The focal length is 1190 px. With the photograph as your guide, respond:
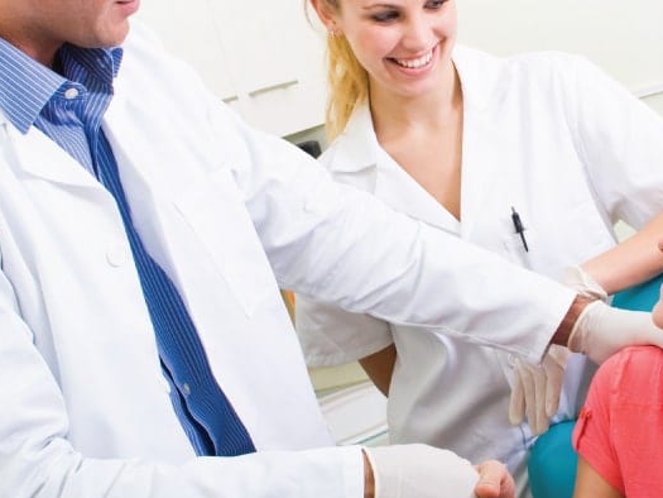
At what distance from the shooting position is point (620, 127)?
166 centimetres

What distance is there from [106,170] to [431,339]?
53 centimetres

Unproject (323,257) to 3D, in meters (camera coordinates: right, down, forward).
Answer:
(-0.01, 0.01, 1.53)

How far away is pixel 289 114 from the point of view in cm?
247

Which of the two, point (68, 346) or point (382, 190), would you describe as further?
point (382, 190)

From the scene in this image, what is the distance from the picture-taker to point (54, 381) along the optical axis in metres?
1.14

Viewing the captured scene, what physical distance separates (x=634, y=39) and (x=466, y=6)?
0.37 meters

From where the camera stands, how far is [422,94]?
1729 millimetres

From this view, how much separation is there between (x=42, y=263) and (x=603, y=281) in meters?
0.77

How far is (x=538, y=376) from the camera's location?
1.53m

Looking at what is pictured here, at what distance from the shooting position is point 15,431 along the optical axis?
3.44 feet

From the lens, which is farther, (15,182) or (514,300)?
(514,300)

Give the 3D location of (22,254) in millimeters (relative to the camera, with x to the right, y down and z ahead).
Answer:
(-299, 5, 1187)

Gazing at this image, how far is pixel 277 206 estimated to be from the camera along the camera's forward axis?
4.95ft

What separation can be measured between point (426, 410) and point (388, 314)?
0.19m

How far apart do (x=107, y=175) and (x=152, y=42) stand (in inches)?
11.5

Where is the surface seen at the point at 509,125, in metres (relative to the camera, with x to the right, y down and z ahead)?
(0.26, -0.18, 1.72)

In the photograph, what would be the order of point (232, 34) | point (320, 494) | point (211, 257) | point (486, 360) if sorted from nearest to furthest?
point (320, 494) → point (211, 257) → point (486, 360) → point (232, 34)

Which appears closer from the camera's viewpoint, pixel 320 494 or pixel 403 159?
pixel 320 494

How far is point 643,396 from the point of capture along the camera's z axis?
135cm

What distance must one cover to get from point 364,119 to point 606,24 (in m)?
0.83

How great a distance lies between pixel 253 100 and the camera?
2375 millimetres

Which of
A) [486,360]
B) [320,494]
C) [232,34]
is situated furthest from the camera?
[232,34]
